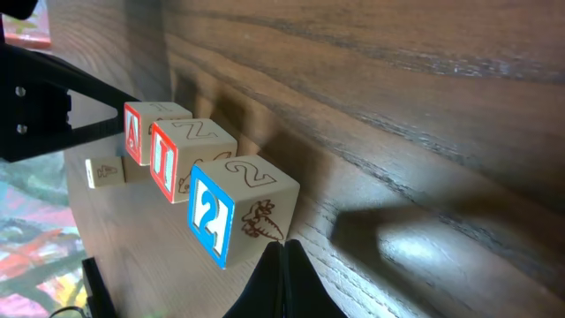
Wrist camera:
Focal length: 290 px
Quick check: is the block at <244, 193> less than 6 cm wide? Write 1 for yes and 0 for no. 1
Thinking about the plain white cube at <104, 168>, would the block at <244, 193> need to go farther away from the camera or closer to the camera to end up in the same spot? Farther
To get the plain white cube at <104, 168> over to the block at <244, 193>, would it have to go right or left in the image? Right
